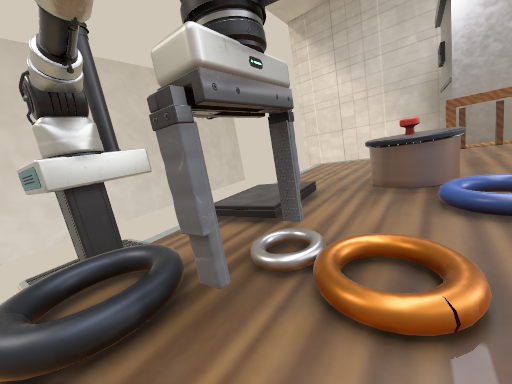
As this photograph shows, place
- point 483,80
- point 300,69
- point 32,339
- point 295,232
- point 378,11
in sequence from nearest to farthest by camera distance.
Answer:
point 32,339, point 295,232, point 483,80, point 378,11, point 300,69

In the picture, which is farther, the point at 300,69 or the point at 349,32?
the point at 300,69

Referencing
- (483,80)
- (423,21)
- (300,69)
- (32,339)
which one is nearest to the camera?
(32,339)

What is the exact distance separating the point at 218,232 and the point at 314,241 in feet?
0.428

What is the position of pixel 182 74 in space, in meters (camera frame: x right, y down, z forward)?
(-0.048, -0.077, 0.146)

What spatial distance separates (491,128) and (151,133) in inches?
204.03

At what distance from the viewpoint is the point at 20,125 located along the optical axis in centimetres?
321.1

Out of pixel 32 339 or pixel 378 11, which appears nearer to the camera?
pixel 32 339

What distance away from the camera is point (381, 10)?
3542 millimetres

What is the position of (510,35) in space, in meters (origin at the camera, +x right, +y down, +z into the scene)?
(1.991, -1.224, 1.750)

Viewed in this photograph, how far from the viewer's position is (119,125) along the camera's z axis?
427.7 cm

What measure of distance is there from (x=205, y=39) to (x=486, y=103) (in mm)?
2757

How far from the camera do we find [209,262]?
0.161 m

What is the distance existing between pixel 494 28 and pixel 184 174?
9.382 ft

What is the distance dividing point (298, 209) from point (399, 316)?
15.0 cm

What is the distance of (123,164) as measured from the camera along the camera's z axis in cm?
65.9

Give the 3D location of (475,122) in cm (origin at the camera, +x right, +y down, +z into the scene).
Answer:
(194.3, -61.5, 198.1)

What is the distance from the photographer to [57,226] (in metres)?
3.501

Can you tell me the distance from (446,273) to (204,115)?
8.65 inches

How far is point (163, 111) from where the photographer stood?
0.137m

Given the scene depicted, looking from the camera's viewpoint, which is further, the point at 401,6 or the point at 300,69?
the point at 300,69

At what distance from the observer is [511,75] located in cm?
179.8

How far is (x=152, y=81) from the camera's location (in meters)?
4.841
